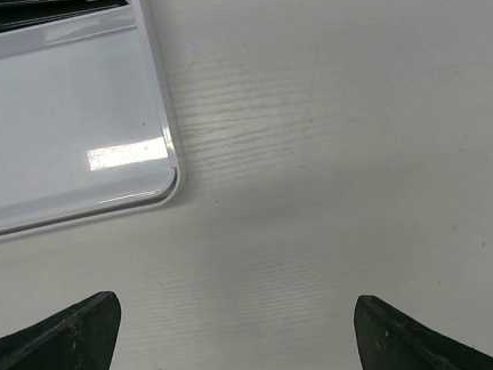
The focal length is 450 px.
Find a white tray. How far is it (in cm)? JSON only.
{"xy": [48, 129], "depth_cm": 27.7}
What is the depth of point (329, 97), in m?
0.283
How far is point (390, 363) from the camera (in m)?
0.113
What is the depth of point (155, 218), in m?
0.292
